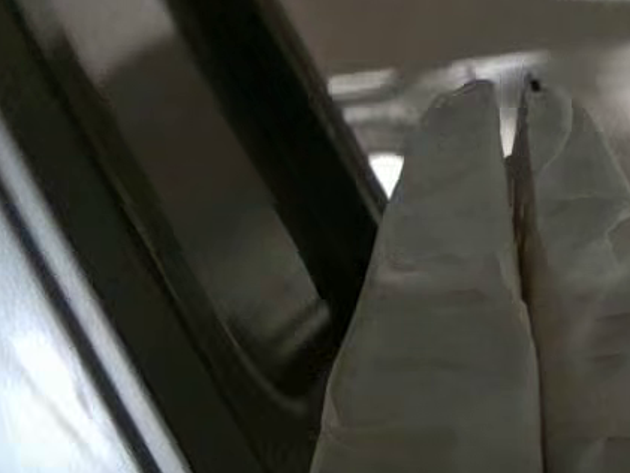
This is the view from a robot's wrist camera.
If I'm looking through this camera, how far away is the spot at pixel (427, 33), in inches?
approximately 15.1 inches
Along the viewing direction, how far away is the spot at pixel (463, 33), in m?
approximately 0.379 meters
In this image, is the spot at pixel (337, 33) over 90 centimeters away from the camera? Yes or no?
no
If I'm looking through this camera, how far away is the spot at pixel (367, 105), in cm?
approximately 39.0 centimeters
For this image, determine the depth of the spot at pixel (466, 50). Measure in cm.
approximately 38.0 centimeters
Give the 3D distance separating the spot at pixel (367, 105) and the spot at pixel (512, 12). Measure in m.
approximately 0.069 meters
